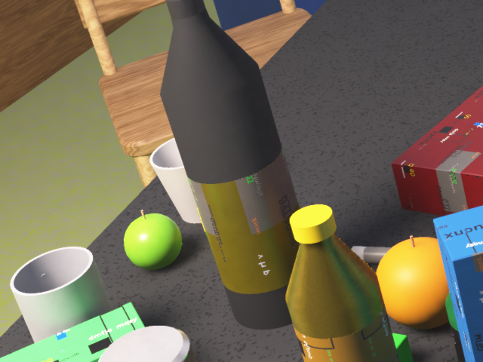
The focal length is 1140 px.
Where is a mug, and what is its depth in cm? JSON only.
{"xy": [64, 299], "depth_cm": 98.3}
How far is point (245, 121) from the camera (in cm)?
95.2
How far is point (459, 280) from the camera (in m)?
0.706
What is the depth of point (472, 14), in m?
1.587
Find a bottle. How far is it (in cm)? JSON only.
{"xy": [232, 164], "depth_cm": 96.2}
